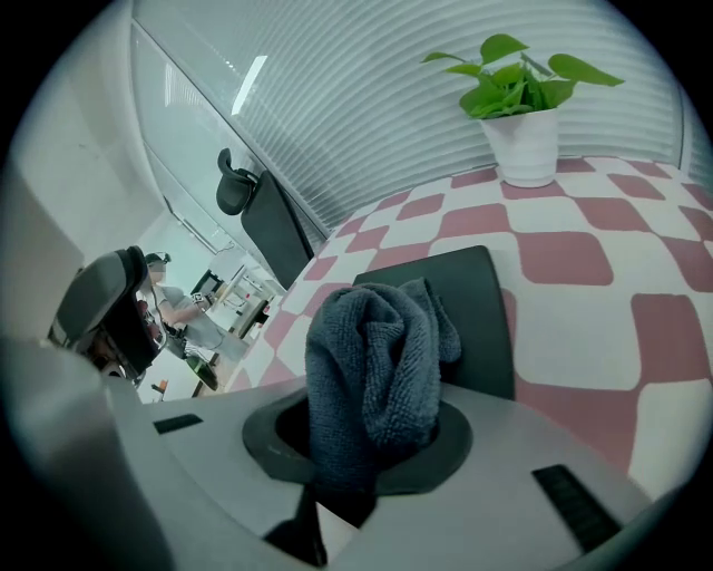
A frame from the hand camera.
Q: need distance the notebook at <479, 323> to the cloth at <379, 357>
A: 7.9 cm
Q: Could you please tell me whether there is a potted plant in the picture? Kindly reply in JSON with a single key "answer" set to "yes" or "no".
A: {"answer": "yes"}
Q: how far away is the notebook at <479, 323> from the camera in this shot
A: 9.6 cm
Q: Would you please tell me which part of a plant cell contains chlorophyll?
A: The chloroplast
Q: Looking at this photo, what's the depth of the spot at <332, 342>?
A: 6.7 cm
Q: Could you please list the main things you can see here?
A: Cloth, dark flat object, plant, checkered table, chairs, person, blinds, gripper
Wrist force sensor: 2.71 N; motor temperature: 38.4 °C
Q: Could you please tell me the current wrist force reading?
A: 2.71 N
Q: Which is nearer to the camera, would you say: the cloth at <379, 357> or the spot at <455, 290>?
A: The cloth at <379, 357>
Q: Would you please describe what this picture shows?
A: A gripper is at a checkered table with a dark bluish-grey cloth, a dark flat object and a potted plant, while chairs and a person are visible in the background.
